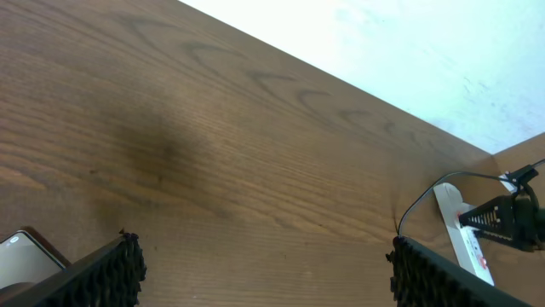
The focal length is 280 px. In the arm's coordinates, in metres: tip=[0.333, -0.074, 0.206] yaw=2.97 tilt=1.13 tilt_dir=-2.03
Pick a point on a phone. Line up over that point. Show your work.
Phone: at (29, 263)
Going straight down, the gripper lands at: (148, 304)
Offset right in the picture ≈ -0.095 m
Offset up in the picture ≈ 0.022 m
Picture right, in the arm's axes = (cos(yaw), sin(yaw)) = (cos(2.97), sin(2.97)) = (-0.985, 0.171)
Picture up, in the arm's axes = (-sin(yaw), cos(yaw)) = (-0.171, -0.985)
Move = offset right × picture right + offset up × picture up = -0.095 × (-0.985, 0.171) + 0.022 × (-0.171, -0.985) = (0.090, -0.038) m
Target = tip + move = (0.333, -0.074) + (0.090, -0.038) = (0.423, -0.112) m
Distance to move = √(0.090² + (-0.038)²) = 0.098 m
Lined up to begin with (within 0.02 m)? 0.098 ≥ 0.02, so no
